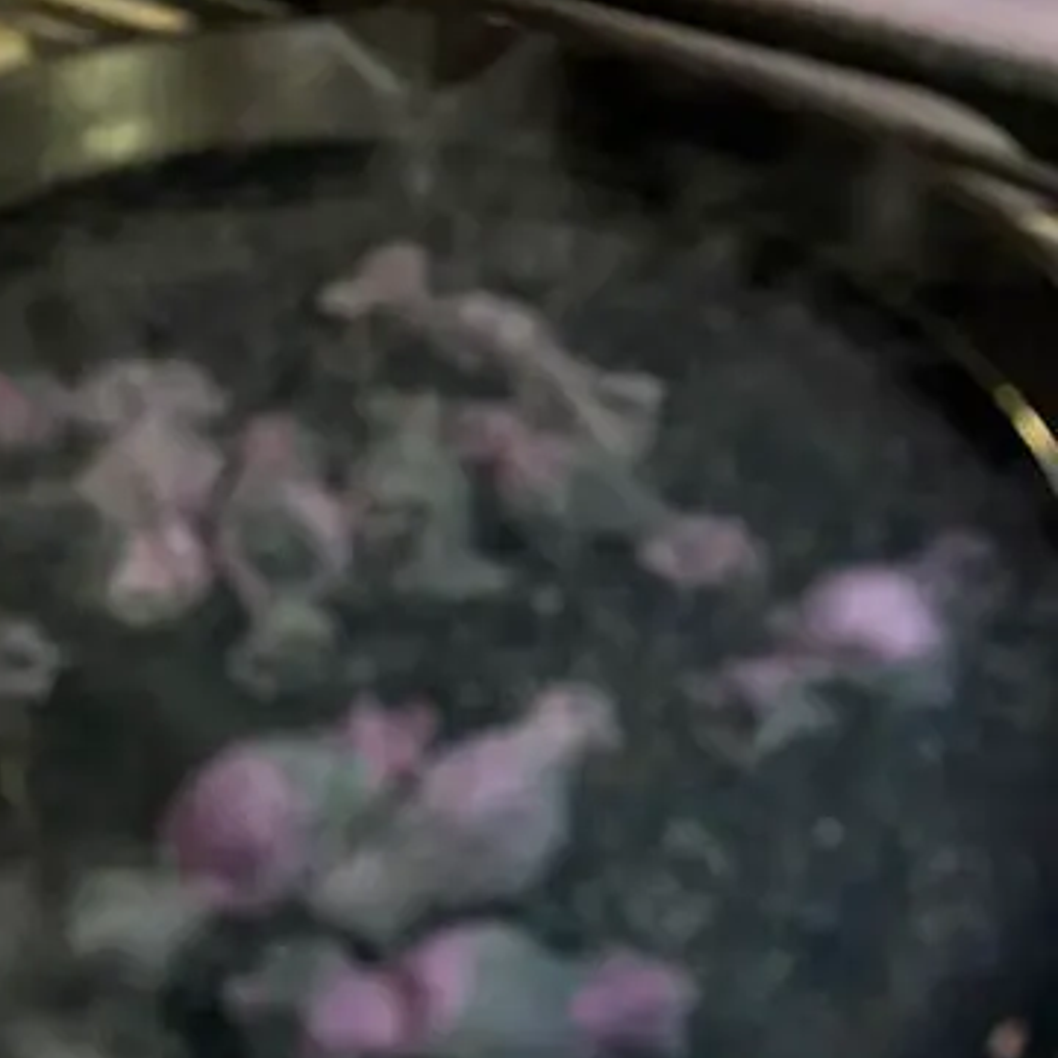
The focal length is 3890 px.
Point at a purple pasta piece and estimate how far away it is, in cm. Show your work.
Pixel: (471, 821)
Edges: (336, 927), (612, 709)
Size in the image = sqrt((612 - 336)^2 + (927 - 709)^2) = 352 px
True size ≈ 6.3 cm
Depth = focal length * true size / size in the image = 3890 * 6.3 / 352 = 69.6 cm
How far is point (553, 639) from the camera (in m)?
0.738
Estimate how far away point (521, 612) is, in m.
0.745
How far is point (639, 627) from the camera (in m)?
0.738
